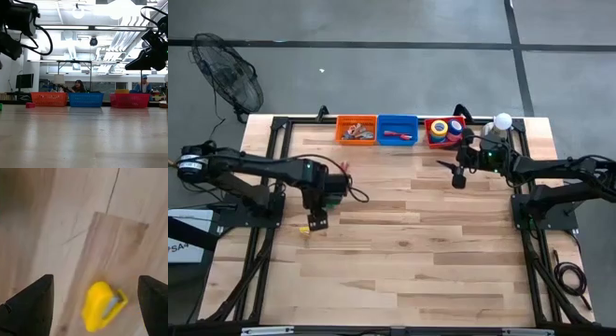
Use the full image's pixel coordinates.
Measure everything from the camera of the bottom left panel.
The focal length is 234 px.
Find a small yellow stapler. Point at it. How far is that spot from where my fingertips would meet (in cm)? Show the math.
Where the fingertips would meet: pixel (97, 290), depth ≈ 11.0 cm
Small yellow stapler: pixel (101, 306), depth ≈ 17.6 cm
Ahead = object depth - fingertip depth = 17.6 - 11.0 = 6.6 cm
Right of the fingertips ≈ 0.9 cm
Down from the fingertips ≈ 2.3 cm
Total distance = √(ahead² + right² + down²) = √(6.6² + 0.9² + 2.3²) = 7.0 cm
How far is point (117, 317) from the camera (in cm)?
20.5
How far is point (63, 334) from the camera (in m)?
0.201
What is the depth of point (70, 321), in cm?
19.7
